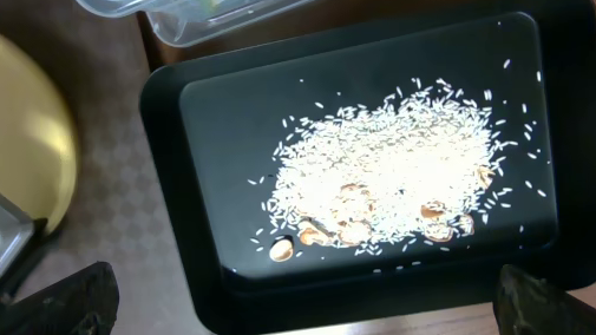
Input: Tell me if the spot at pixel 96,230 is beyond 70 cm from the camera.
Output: no
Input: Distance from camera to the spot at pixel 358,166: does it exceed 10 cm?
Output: yes
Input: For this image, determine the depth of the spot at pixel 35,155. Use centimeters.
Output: approx. 28.5 cm
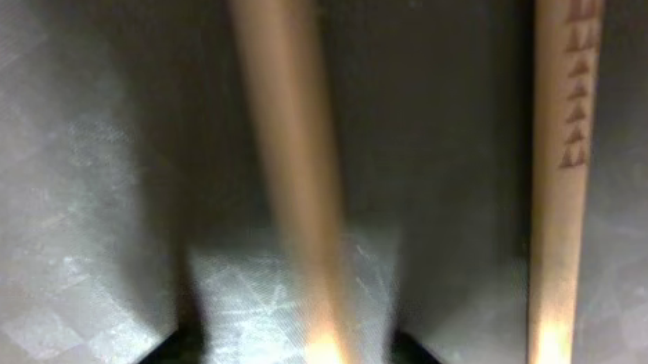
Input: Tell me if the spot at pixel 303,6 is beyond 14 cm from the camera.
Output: no
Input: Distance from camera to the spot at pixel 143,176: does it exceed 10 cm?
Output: no
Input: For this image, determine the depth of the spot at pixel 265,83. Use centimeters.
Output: approx. 7.0 cm
